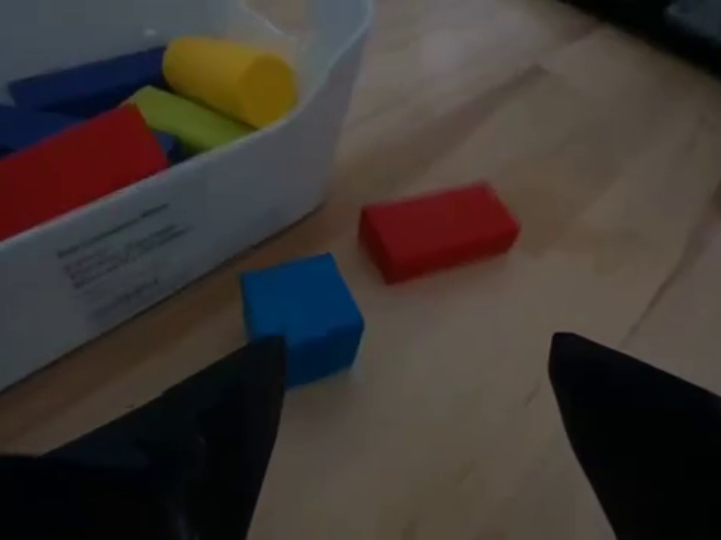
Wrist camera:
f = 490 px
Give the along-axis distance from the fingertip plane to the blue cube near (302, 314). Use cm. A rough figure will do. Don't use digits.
four centimetres

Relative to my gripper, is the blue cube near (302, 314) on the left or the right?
left

